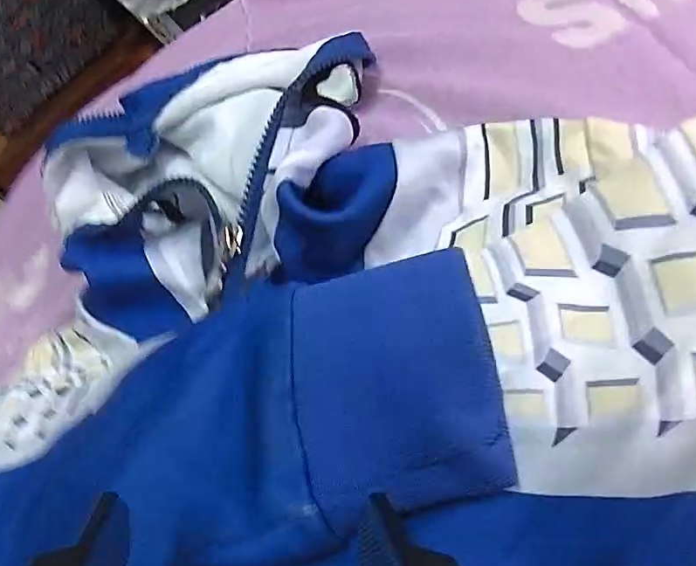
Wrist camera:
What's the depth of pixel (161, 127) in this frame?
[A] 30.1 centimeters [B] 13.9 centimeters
A

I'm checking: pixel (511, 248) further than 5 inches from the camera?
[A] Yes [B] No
A

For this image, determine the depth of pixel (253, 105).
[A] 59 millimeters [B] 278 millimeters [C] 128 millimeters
B

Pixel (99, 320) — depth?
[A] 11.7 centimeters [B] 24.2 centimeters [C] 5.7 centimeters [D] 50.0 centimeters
B

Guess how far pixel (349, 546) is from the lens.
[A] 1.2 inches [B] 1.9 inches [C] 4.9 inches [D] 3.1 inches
C

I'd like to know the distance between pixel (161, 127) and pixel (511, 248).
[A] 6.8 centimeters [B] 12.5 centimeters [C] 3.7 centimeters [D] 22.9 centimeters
D

